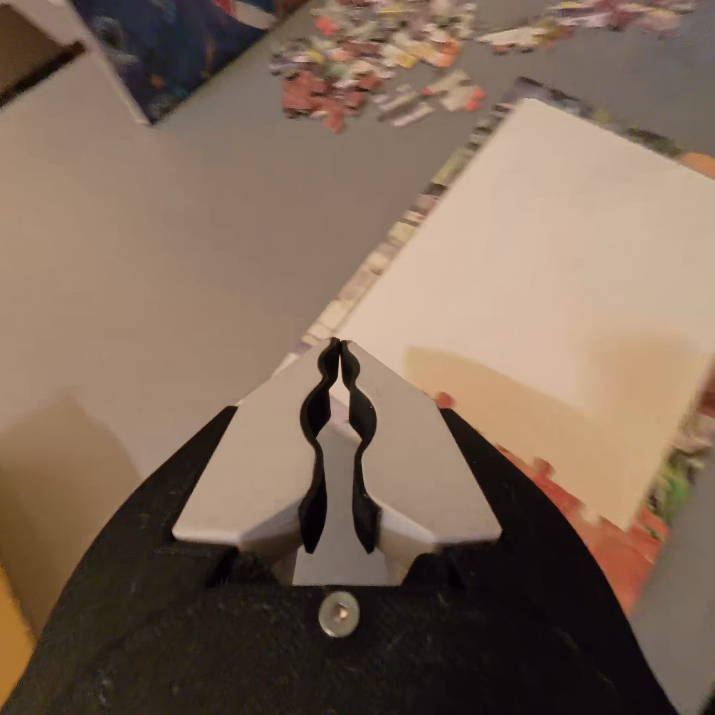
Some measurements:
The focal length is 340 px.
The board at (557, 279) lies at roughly 9 inches from the camera.
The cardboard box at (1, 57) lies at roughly 12 inches from the camera.
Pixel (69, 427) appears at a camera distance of 8 inches.
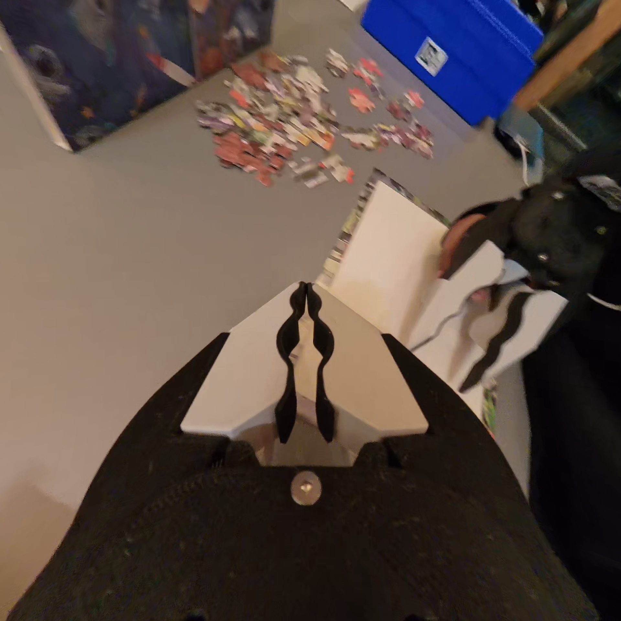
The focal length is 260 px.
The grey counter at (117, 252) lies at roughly 7 inches from the camera.
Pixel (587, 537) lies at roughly 8 inches from the camera.
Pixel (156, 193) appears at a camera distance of 8 inches.
